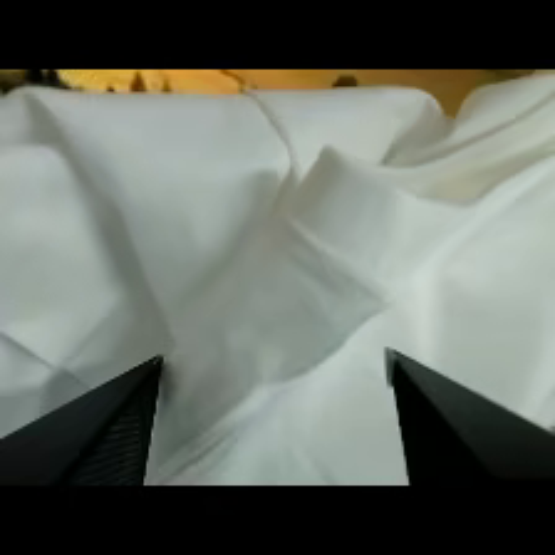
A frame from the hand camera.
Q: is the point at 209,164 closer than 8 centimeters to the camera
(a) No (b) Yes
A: (a)
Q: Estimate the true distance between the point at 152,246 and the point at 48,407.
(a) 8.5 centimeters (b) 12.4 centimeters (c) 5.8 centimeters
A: (c)
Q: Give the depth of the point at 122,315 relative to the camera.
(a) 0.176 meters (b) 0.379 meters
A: (a)
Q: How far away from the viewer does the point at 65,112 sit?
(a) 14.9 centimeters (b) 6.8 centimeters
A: (a)
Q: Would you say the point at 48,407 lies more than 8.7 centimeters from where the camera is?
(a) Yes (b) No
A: (a)
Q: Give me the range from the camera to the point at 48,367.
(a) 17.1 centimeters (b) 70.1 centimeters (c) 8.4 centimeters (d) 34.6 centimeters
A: (a)
